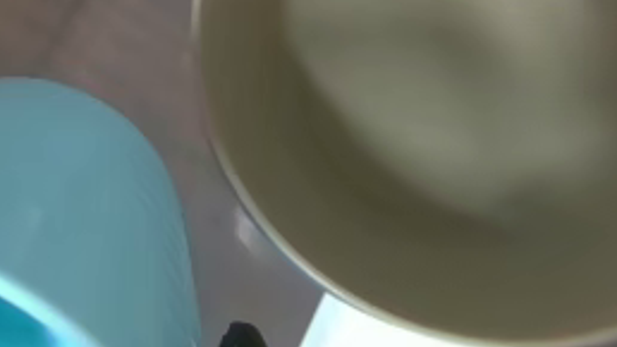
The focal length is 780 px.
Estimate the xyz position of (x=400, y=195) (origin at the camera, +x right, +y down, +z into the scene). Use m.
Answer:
(0.031, 0.007, 0.277)

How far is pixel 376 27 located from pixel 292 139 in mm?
56

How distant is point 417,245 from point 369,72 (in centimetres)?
6.4

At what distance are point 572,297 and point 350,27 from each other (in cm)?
11.6

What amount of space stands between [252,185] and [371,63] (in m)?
0.09

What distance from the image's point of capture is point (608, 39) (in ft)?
0.89

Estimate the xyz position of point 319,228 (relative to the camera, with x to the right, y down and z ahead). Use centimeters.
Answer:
(0.2, 1.6, 23.4)

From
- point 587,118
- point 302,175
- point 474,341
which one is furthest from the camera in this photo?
point 587,118

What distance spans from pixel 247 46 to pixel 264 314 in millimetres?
107

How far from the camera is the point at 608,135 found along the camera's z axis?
26.9cm

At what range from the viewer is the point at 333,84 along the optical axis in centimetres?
28.1

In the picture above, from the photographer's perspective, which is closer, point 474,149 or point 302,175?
point 302,175

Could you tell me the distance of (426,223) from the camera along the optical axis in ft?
0.89

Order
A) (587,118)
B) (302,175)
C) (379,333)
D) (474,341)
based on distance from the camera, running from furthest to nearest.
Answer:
1. (379,333)
2. (587,118)
3. (302,175)
4. (474,341)

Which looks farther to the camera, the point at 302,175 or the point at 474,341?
the point at 302,175

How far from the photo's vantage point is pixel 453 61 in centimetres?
28.6

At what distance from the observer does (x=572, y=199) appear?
26.7cm

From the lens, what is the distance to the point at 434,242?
0.874 feet

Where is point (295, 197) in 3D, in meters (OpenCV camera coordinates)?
(-0.005, 0.007, 0.235)

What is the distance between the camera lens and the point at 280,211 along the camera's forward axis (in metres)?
0.22

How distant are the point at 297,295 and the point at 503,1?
5.16 inches

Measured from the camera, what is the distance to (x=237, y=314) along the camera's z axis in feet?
0.98
